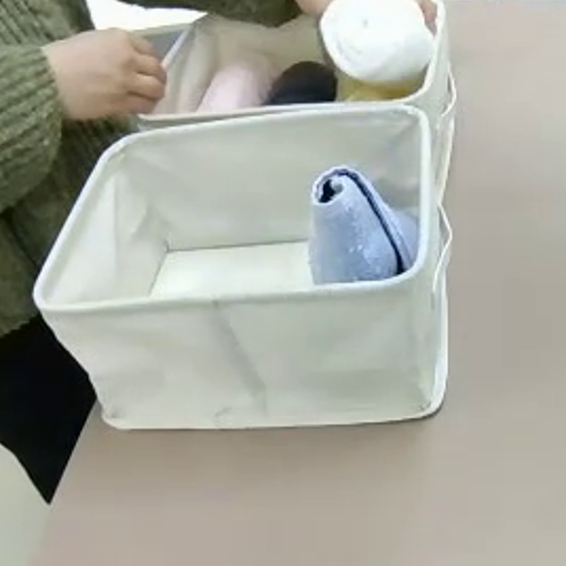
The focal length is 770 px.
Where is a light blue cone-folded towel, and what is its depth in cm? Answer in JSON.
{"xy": [360, 222], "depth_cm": 48.0}
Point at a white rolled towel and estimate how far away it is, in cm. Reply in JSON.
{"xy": [376, 36], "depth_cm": 63.5}
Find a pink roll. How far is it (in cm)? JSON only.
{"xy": [235, 87], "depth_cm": 78.2}
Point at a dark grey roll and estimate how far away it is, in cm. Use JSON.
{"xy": [294, 79], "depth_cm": 79.0}
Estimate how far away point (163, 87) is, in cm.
60.3
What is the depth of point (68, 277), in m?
0.560
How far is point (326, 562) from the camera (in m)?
0.510
